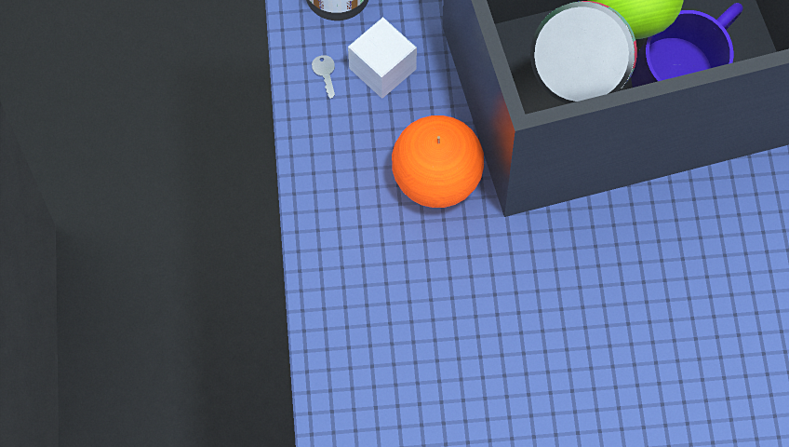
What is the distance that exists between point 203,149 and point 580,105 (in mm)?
1063

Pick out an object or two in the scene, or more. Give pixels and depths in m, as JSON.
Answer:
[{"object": "cube", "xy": [382, 58], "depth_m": 1.617}]

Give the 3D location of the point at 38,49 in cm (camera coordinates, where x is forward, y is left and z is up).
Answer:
(250.0, 49.1, 23.9)

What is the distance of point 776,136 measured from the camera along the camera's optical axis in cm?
160.3

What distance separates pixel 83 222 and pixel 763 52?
1060mm

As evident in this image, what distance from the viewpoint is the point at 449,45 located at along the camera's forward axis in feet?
5.46

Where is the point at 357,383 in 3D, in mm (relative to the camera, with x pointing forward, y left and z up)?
(1541, 31, -136)

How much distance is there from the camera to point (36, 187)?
7.443ft

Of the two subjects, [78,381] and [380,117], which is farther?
[78,381]

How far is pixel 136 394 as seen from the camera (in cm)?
230.0

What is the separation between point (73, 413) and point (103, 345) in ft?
0.31

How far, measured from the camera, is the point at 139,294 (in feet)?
7.72

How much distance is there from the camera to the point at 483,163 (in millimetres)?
1574

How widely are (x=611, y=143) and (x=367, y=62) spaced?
240 millimetres

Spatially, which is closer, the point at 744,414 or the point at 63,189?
the point at 744,414

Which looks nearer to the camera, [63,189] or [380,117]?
[380,117]

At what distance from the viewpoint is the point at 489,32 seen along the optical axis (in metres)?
1.48

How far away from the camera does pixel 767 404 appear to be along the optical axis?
153.2 cm
